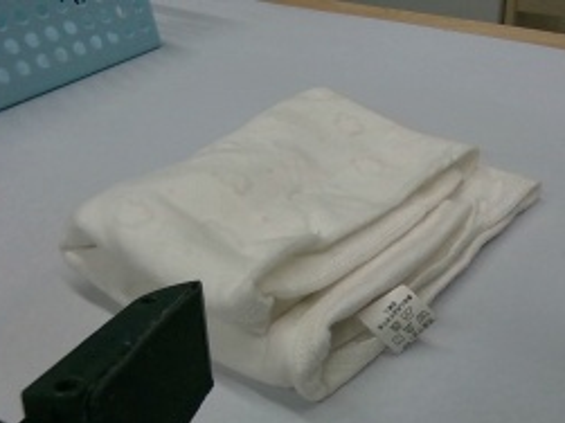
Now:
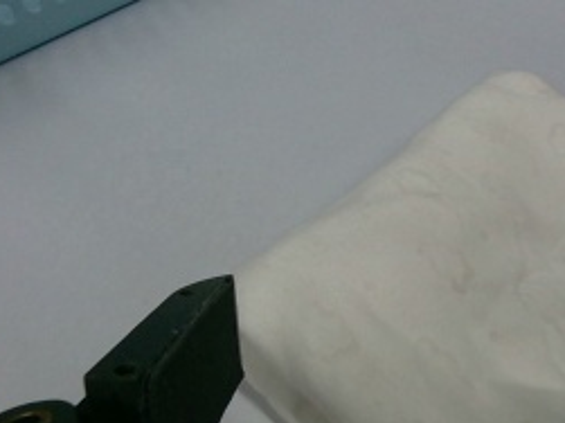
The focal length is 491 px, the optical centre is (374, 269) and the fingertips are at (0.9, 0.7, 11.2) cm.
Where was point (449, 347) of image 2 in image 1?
[230, 225]
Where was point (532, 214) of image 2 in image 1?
[313, 161]
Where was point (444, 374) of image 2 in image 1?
[226, 240]
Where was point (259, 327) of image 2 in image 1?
[88, 218]
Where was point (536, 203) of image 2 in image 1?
[318, 155]
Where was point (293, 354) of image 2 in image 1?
[110, 228]
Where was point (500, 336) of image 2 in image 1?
[271, 219]
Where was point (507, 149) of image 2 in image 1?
[300, 128]
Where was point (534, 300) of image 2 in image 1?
[303, 202]
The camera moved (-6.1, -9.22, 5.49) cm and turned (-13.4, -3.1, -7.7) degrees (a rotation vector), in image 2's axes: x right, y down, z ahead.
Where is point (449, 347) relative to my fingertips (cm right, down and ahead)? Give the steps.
In image 1: (230, 225)
Lens distortion: small
With the camera's turn undone = (230, 225) rotated by (13.4, 3.1, 7.7) degrees = (267, 88)
Shift in y = 88 - 347 = -259 px
Pixels from centre = 88 - 269 = -181 px
Depth = (focal length * move down - pixels from centre * move ahead) / shift = (491 * (-9.22) - (-181) * 5.49) / (-259) = (-4527.02 - (-993.69)) / (-259) = -3533.33 / (-259) = 13.6 cm
Right of the camera = (x - centre x) * depth / focal length = (449 - 374) * 13.6 / 491 = 2.1 cm
Down from the camera = (y - centre y) * depth / focal length = (347 - 269) * 13.6 / 491 = 2.2 cm
From the fingertips = (right, down, depth) - fingertips = (2.1, 2.2, 13.6) - (0.9, 0.7, 11.2) = (1.2, 1.5, 2.4) cm
Between the fingers? no
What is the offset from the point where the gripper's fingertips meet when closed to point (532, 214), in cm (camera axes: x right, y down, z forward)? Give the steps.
In image 1: (313, 161)
Lens distortion: small
With the camera's turn undone = (313, 161) rotated by (13.4, 3.1, 7.7) degrees = (360, 26)
Shift in y = 26 - 214 = -188 px
Pixels from centre = 26 - 269 = -243 px
Depth = (focal length * move down - pixels from centre * move ahead) / shift = (491 * (-9.22) - (-243) * 5.49) / (-188) = (-4527.02 - (-1334.07)) / (-188) = -3192.95 / (-188) = 17.0 cm
Right of the camera = (x - centre x) * depth / focal length = (532 - 374) * 17.0 / 491 = 5.5 cm
Down from the camera = (y - centre y) * depth / focal length = (214 - 269) * 17.0 / 491 = -1.9 cm
From the fingertips = (right, down, depth) - fingertips = (5.5, -1.9, 17.0) - (0.9, 0.7, 11.2) = (4.6, -2.6, 5.8) cm
Between the fingers? no
